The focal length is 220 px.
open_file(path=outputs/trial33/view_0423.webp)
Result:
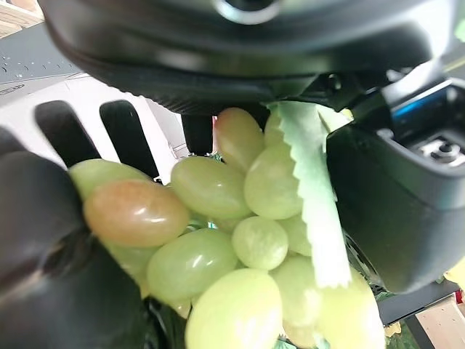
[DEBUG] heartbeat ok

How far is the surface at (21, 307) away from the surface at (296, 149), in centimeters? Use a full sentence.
The Euclidean distance from the surface at (21, 307) to the surface at (296, 149) measures 8.1 centimetres.
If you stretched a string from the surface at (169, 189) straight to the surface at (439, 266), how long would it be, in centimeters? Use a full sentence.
The distance from the surface at (169, 189) to the surface at (439, 266) is 8.3 centimetres.
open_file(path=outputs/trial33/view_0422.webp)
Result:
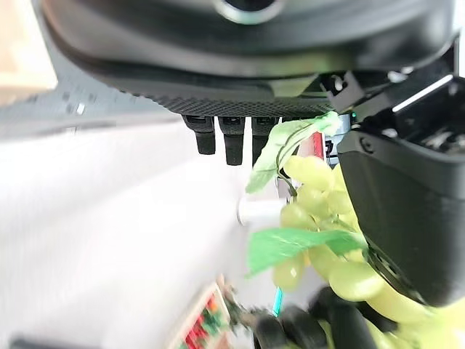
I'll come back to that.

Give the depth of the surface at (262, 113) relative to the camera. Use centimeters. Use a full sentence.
By my estimate, the surface at (262, 113) is 8.6 centimetres from the camera.
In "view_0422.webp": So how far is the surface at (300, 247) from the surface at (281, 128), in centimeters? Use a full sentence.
The straight-line distance between the surface at (300, 247) and the surface at (281, 128) is 6.7 centimetres.
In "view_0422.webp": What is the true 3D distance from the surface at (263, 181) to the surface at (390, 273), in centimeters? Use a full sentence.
The straight-line distance between the surface at (263, 181) and the surface at (390, 273) is 8.0 centimetres.
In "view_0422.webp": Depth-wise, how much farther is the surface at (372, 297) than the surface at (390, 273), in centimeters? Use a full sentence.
Measured from the camera, the surface at (372, 297) sits behind the surface at (390, 273) by 2.6 centimetres.
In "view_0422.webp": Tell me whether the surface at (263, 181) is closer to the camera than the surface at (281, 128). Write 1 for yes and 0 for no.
0
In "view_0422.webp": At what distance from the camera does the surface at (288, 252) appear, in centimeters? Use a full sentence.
From the lens, the surface at (288, 252) is about 12.6 centimetres away.
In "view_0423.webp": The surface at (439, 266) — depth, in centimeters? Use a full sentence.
The camera sees the surface at (439, 266) at a depth of 6.1 centimetres.
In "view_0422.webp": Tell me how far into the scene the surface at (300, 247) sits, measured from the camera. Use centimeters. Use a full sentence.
The surface at (300, 247) has a depth from the camera of 12.5 centimetres.
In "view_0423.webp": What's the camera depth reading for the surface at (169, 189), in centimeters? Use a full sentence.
The camera's distance to the surface at (169, 189) comes out to 7.3 centimetres.
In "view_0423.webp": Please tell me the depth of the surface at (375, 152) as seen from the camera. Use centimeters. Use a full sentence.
From the lens, the surface at (375, 152) is about 5.5 centimetres away.
